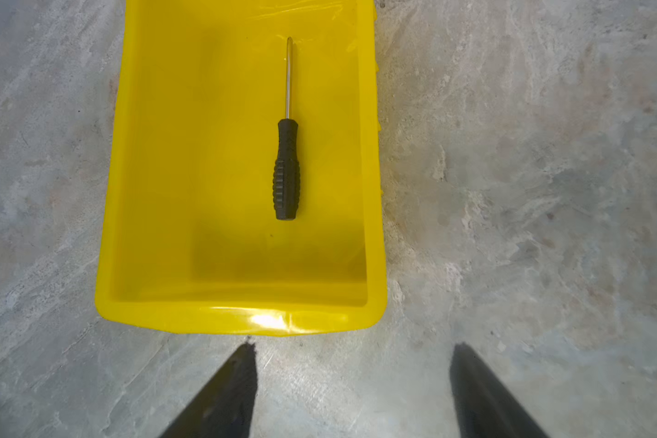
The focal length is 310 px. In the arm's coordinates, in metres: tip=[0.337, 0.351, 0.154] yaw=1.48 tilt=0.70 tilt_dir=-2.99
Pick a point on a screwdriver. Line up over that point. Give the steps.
Screwdriver: pixel (286, 170)
Where the gripper would land: (379, 317)
Gap right in the image ~ -0.074 m
Gap up in the image ~ 0.088 m
Image right, in the arm's axes = (cos(yaw), sin(yaw)) = (cos(1.48), sin(1.48)) = (0.091, 0.996)
Image up, in the arm's axes = (-sin(yaw), cos(yaw)) = (-0.996, 0.091)
Move = gap right * image right + gap up * image up = -0.074 * (0.091, 0.996) + 0.088 * (-0.996, 0.091) = (-0.094, -0.066) m
Target = tip + move = (0.337, 0.351) + (-0.094, -0.066) = (0.243, 0.285) m
Distance to move = sqrt((-0.094)**2 + (-0.066)**2) = 0.115 m
Lined up to begin with (within 0.02 m)? 0.115 >= 0.02, so no
